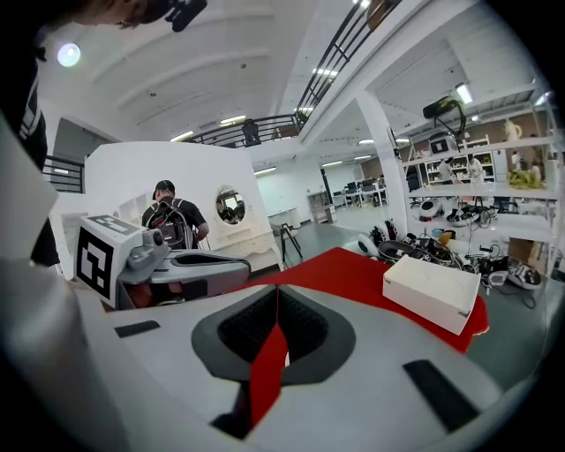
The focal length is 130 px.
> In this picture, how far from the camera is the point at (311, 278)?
0.544 metres
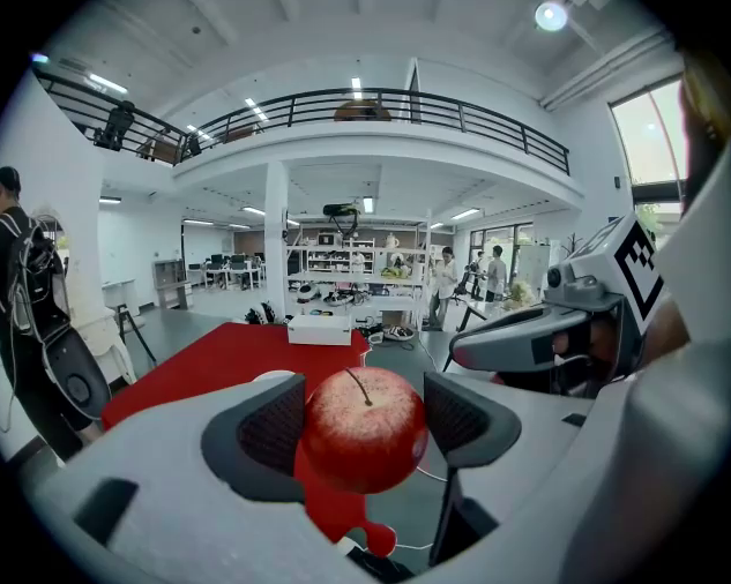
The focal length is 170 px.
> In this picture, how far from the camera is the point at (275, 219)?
2.106 metres
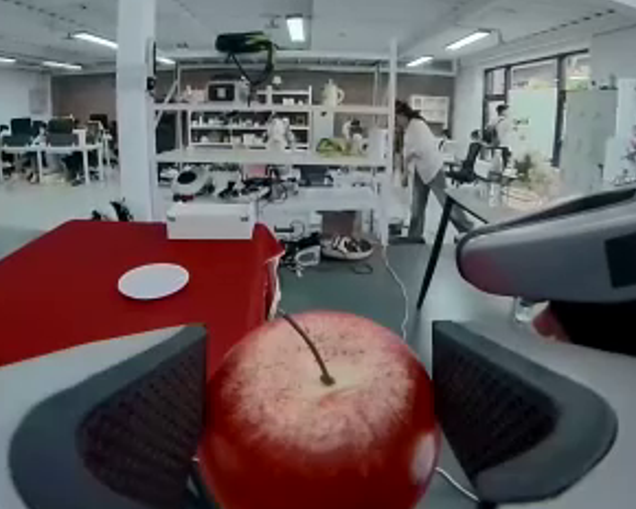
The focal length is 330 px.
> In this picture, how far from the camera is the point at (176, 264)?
0.805 metres
